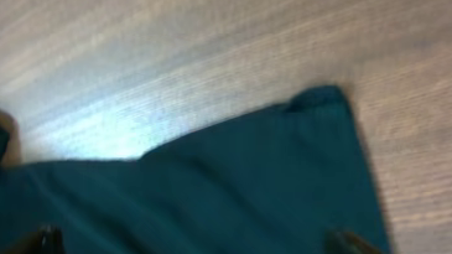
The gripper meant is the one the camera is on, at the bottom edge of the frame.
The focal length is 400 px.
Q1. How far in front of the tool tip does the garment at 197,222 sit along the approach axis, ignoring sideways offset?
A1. 168 millimetres.

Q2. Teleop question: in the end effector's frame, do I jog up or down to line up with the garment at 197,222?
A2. Down.

